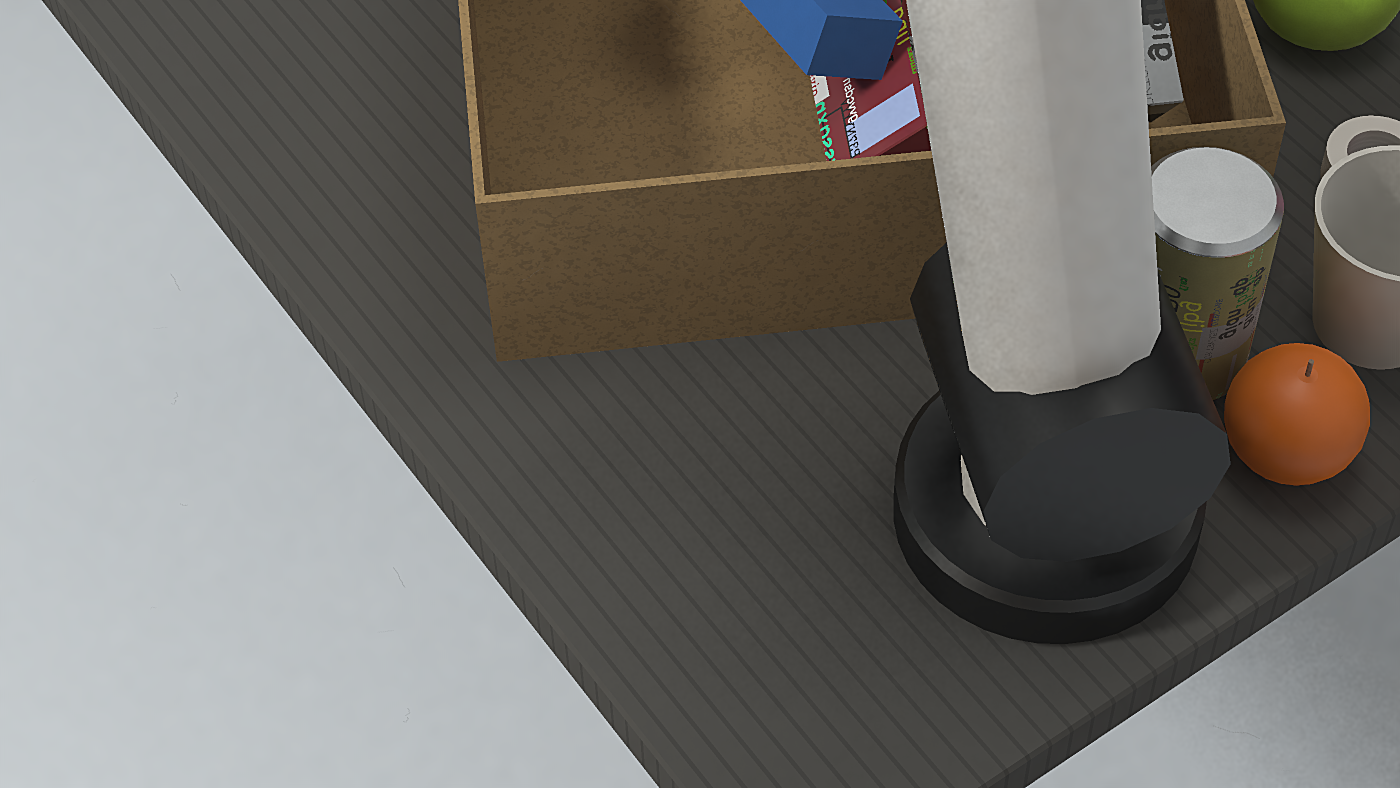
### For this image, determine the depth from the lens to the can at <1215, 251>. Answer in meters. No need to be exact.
1.2 m

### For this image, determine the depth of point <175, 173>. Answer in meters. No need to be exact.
2.4 m

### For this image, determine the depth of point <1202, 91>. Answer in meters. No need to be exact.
1.4 m

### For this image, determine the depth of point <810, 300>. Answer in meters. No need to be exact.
1.3 m

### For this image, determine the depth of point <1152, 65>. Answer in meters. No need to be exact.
1.3 m

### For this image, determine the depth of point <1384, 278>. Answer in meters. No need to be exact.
1.2 m

